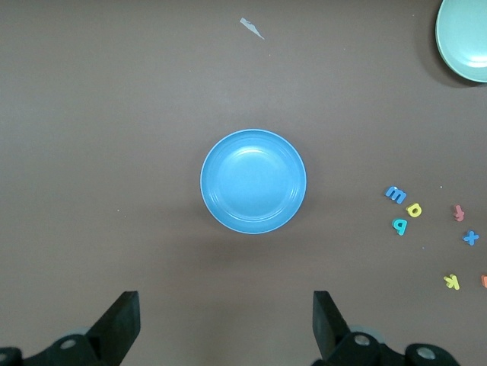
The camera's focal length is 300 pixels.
1. Planning a pinch grasp: is the blue plate at [253, 183] narrower than the 10 centimeters finger gap?
No
2. If I'm looking through this camera, how far away is the blue plate at [253, 183] in centimetres?
56.5 centimeters
